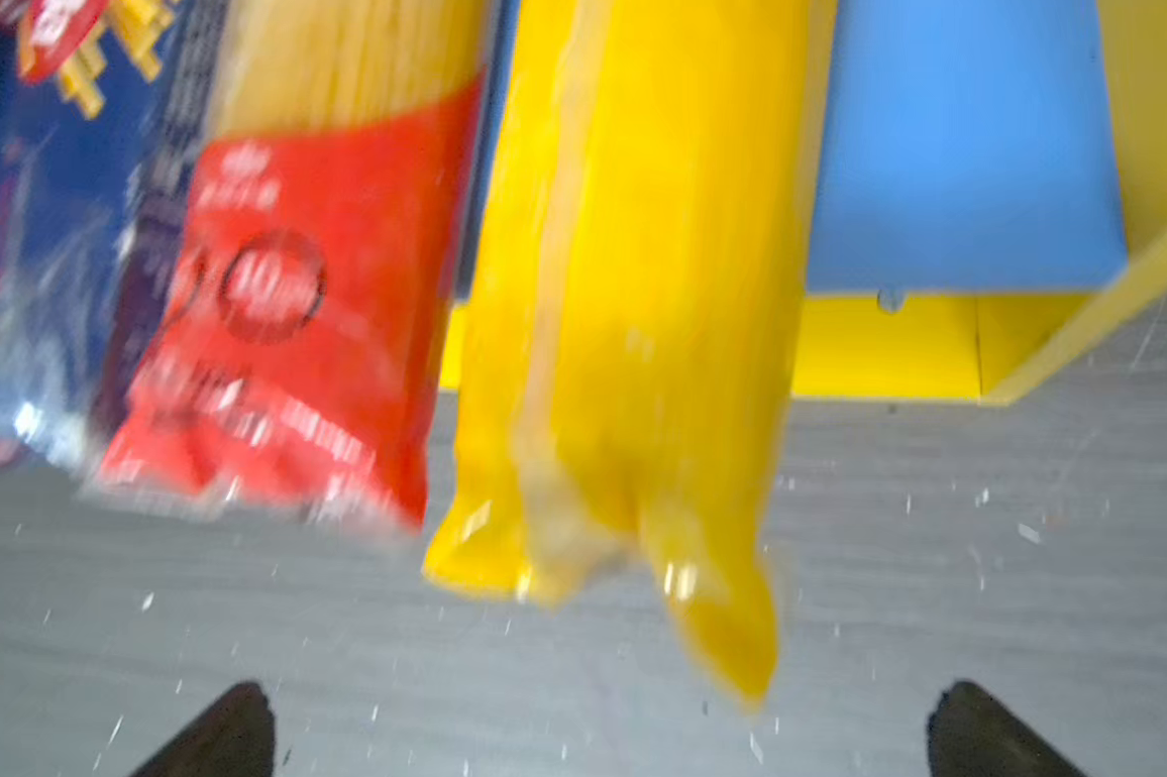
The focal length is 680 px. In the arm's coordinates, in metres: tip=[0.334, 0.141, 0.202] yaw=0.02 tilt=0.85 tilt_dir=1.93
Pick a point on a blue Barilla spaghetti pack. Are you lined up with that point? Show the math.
Blue Barilla spaghetti pack: at (61, 252)
Going straight down, the gripper lands at: (774, 618)
Gap right in the image ≈ -0.143 m
Gap up in the image ≈ 0.089 m
Image right, in the arm's axes = (cos(yaw), sin(yaw)) = (cos(0.02), sin(0.02)) = (1.000, 0.020)
Image up, in the arm's axes = (-sin(yaw), cos(yaw)) = (-0.020, 1.000)
Move = gap right × image right + gap up × image up = -0.143 × (1.000, 0.020) + 0.089 × (-0.020, 1.000) = (-0.145, 0.086) m
New position = tip + move = (0.334, 0.141) + (-0.145, 0.086) = (0.189, 0.227) m
Distance to move = √((-0.145)² + 0.086²) = 0.169 m
Lined up (within 0.02 m)? 0.169 ≥ 0.02, so no
